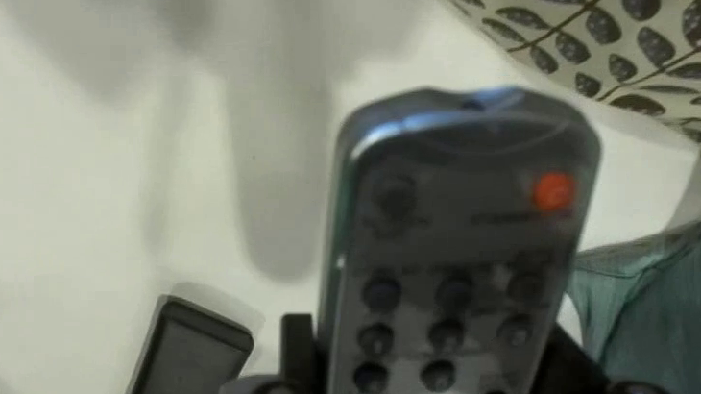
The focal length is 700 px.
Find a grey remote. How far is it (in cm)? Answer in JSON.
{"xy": [465, 179], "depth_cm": 12.0}
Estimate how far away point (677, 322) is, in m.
0.324
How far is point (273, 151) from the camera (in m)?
0.349
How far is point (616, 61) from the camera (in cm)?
27.0
